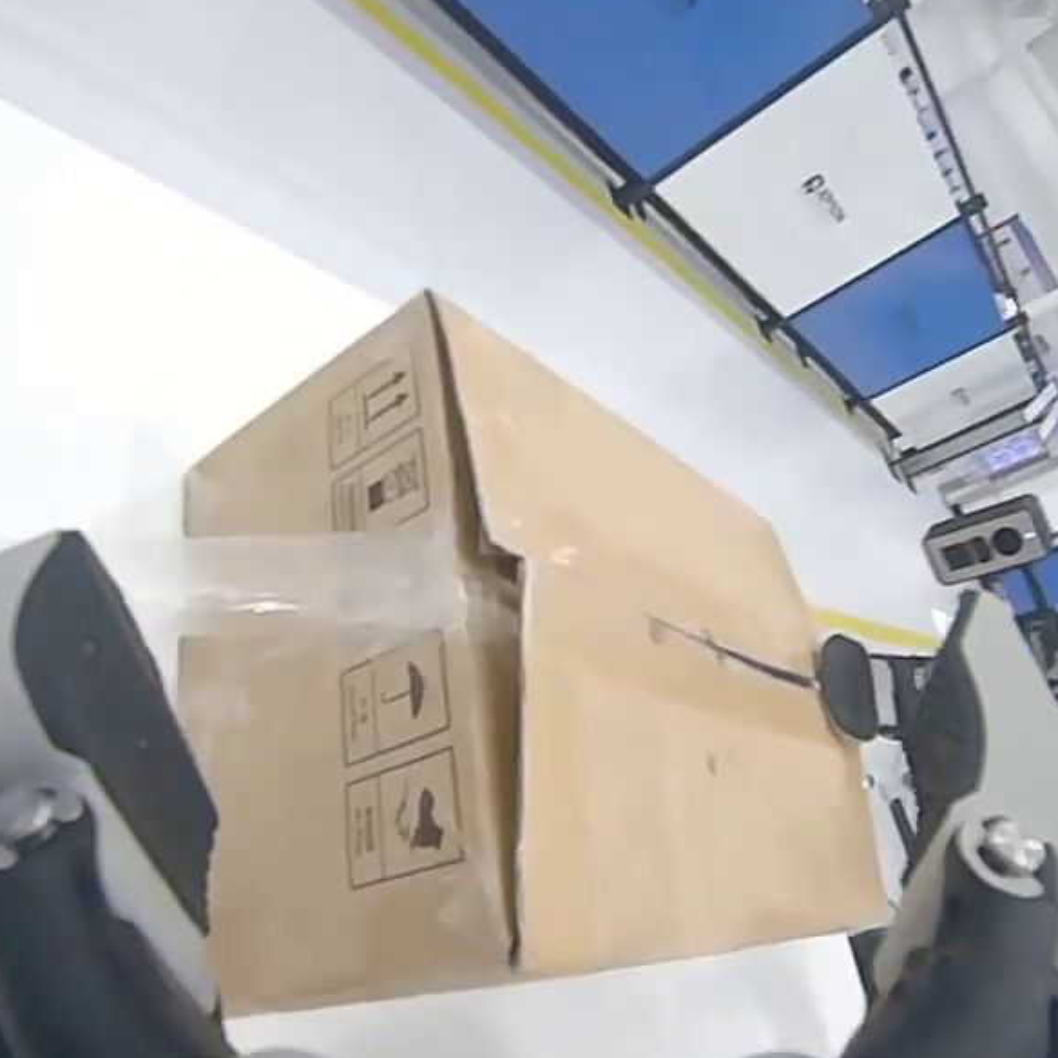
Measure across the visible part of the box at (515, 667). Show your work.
Physical size ≈ 23.0 cm
Edge pixels: (472, 319), (554, 973)
Size in pixels = √((554 - 472)² + (973 - 319)²) = 659 px
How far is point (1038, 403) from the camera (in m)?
6.332
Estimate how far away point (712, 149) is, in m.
3.268
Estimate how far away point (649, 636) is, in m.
0.343
